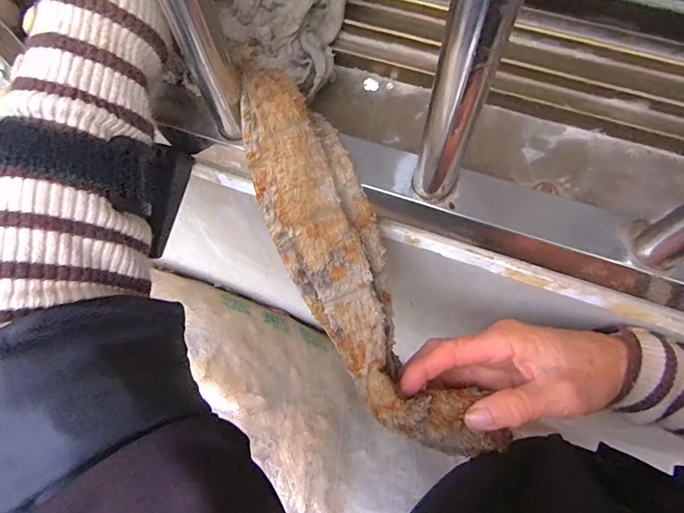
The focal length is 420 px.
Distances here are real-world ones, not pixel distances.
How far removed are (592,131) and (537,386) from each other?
0.555ft

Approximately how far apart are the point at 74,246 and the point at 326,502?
433 millimetres

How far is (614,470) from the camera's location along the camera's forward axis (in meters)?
0.330

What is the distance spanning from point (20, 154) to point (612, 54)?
336 millimetres

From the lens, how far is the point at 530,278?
0.838ft

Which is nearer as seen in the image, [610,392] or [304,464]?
[610,392]

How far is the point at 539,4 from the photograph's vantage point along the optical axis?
282mm

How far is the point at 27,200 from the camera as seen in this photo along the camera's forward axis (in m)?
0.174

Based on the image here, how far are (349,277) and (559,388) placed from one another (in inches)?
5.08

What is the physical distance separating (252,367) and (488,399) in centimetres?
35.1

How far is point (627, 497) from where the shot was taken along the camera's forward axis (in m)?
0.314

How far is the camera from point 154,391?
177mm

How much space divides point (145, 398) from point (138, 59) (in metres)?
0.155

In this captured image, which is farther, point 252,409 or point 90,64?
point 252,409

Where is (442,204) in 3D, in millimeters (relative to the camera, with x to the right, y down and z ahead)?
(55, -28, 228)

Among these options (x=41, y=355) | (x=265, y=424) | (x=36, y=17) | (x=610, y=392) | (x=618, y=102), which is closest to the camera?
(x=41, y=355)

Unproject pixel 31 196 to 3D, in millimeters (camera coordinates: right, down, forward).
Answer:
(-126, -24, 174)

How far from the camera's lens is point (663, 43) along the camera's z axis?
265 mm

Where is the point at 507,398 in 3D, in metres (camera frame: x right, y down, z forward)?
(0.092, 0.079, 0.230)

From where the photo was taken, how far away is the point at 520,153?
0.272m

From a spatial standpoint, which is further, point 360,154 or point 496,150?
point 496,150

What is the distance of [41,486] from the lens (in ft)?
0.481

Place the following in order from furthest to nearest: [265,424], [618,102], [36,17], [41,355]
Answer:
[265,424]
[618,102]
[36,17]
[41,355]
